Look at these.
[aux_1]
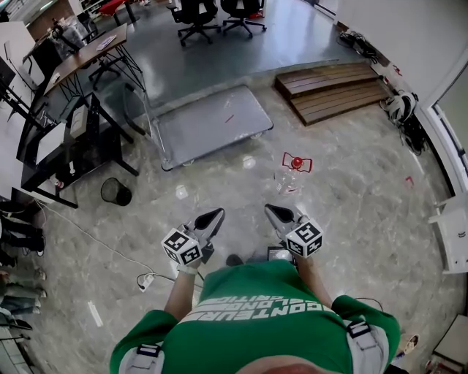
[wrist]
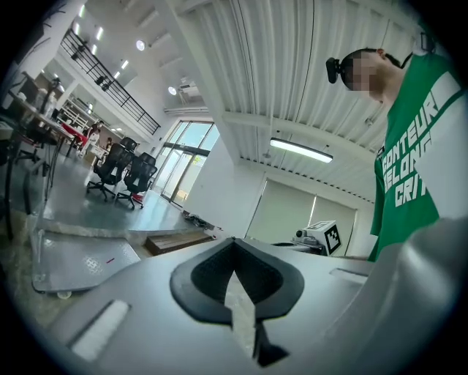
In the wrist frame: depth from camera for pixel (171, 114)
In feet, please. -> Looks like 19.2ft.
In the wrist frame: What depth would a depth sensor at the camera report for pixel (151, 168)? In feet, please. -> The depth is 6.0ft.
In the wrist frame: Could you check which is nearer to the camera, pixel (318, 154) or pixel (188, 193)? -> The closer one is pixel (318, 154).
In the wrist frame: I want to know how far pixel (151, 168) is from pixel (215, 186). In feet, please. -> About 7.2ft, straight-line.
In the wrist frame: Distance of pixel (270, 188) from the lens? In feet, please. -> It's about 11.5ft away.
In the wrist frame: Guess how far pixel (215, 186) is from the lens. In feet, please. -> Looks like 12.4ft.
